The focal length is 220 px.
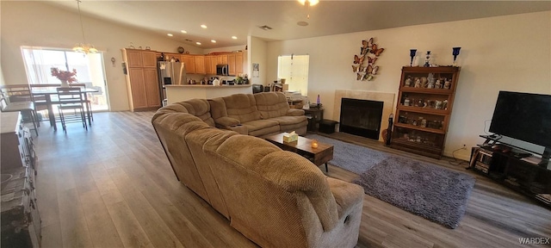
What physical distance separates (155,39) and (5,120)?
244 inches

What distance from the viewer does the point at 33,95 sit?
5.07m

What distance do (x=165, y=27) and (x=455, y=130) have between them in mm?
7365

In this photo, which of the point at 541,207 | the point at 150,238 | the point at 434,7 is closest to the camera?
the point at 150,238

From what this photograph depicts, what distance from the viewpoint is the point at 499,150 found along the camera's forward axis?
3.01m

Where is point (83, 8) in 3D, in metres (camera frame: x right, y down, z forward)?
(-4.86, -2.94, 5.60)

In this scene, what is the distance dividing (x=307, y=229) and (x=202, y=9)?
467cm

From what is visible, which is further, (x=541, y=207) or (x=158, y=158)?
(x=158, y=158)

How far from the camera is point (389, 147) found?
14.3 ft

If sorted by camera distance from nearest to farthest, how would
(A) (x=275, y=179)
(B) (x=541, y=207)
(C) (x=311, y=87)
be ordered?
(A) (x=275, y=179)
(B) (x=541, y=207)
(C) (x=311, y=87)

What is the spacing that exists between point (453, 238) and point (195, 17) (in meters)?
5.77

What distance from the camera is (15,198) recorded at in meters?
1.47

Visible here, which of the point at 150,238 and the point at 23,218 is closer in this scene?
the point at 23,218

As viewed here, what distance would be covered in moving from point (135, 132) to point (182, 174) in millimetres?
3253

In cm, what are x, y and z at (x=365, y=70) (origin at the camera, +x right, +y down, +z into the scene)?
(195, -117, 478)

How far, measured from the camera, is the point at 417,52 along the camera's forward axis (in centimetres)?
409

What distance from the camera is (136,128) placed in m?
5.24

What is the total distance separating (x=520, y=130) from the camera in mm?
2895

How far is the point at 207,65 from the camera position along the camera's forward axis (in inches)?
330

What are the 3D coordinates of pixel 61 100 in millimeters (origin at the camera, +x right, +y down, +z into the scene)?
(-4878, -540, 5027)

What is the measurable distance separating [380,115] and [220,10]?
3974 millimetres

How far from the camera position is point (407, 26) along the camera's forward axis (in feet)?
13.5

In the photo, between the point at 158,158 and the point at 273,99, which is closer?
the point at 158,158
